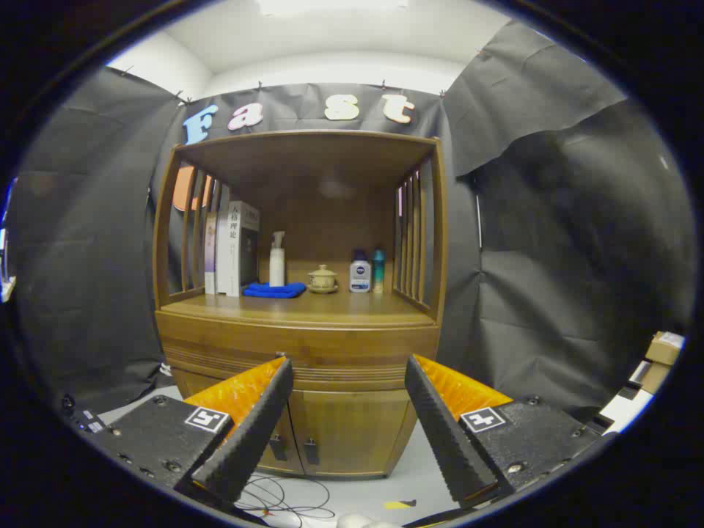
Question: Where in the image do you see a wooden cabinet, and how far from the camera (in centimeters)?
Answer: (346, 433), 37 cm

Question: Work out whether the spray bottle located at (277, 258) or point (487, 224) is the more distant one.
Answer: point (487, 224)

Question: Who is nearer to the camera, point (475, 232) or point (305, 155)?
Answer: point (305, 155)

